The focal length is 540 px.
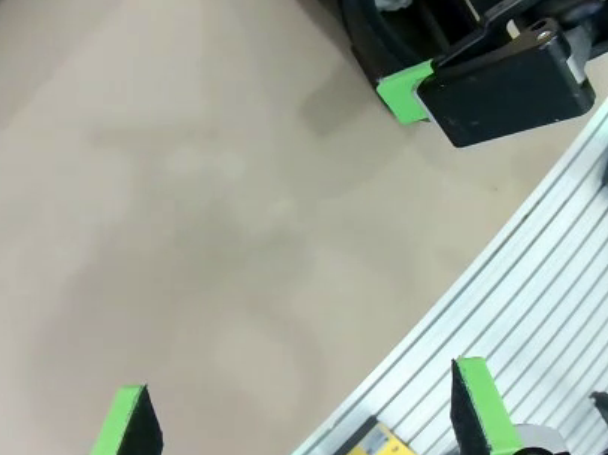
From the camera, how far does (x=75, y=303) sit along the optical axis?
35.2 cm

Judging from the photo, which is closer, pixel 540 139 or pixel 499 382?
pixel 540 139

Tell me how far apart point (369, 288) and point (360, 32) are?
19.0 cm

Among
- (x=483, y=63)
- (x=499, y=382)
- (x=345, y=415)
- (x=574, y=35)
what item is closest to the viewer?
(x=574, y=35)

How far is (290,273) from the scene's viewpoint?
39.0cm

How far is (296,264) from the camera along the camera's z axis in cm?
39.0

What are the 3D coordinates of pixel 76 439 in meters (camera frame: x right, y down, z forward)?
(-0.170, 0.159, 0.361)

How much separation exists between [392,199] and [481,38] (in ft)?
0.733

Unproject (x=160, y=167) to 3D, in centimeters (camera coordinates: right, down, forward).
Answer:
(-9.7, -4.1, 35.8)

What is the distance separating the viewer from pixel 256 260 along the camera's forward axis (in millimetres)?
382

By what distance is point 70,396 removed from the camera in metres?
0.357

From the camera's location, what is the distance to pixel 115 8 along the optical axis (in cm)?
33.6

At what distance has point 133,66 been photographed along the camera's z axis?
1.130ft

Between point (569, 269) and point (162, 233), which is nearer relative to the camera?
point (162, 233)

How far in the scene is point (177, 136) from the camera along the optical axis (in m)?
0.358

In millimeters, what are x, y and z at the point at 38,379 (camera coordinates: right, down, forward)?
(-192, 110, 350)

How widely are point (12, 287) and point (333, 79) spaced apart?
272 millimetres

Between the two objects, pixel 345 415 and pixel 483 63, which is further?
pixel 345 415

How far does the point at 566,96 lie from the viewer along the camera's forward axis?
16.0 centimetres

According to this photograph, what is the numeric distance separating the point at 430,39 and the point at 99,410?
1.149ft

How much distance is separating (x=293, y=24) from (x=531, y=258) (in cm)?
41.2

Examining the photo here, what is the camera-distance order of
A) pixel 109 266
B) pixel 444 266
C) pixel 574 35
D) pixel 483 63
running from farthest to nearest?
1. pixel 444 266
2. pixel 109 266
3. pixel 483 63
4. pixel 574 35

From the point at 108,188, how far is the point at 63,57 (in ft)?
0.316
